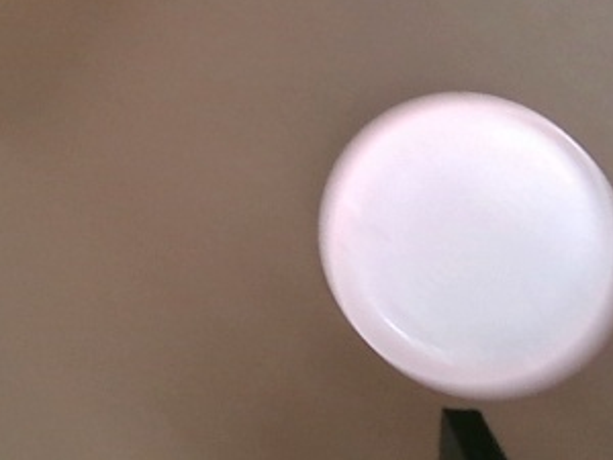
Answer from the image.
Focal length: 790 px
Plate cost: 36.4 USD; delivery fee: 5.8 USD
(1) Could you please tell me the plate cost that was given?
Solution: The plate cost is 36.4 USD.
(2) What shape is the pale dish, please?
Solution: Round
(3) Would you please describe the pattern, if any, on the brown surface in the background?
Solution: Plain, no clear pattern
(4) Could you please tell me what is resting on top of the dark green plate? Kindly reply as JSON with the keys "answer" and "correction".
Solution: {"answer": "nothing", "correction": "The plate is a pale pinkish white, not dark green, and it is empty."}
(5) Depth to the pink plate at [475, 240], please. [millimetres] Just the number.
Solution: 521
